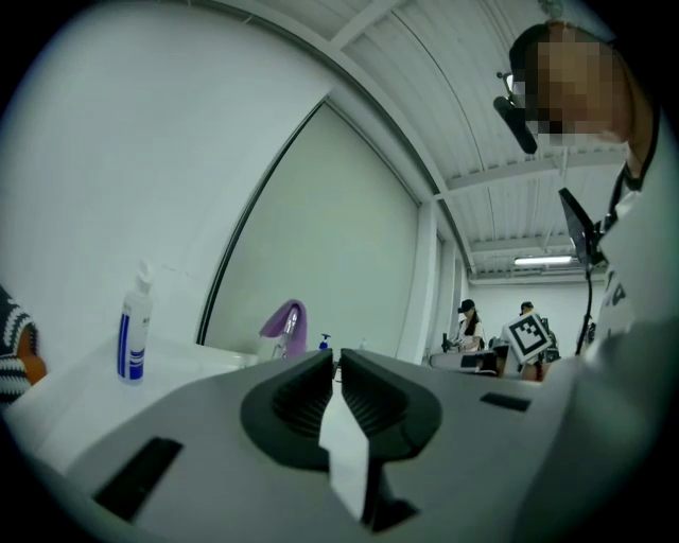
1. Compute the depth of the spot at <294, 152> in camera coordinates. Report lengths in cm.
76.6 cm
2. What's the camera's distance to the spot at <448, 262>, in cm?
224.1 cm
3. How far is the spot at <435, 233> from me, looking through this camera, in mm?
1690 mm
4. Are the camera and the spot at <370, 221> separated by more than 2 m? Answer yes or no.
no
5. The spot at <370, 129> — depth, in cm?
112.0 cm
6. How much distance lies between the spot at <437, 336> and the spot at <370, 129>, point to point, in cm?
260.8 cm
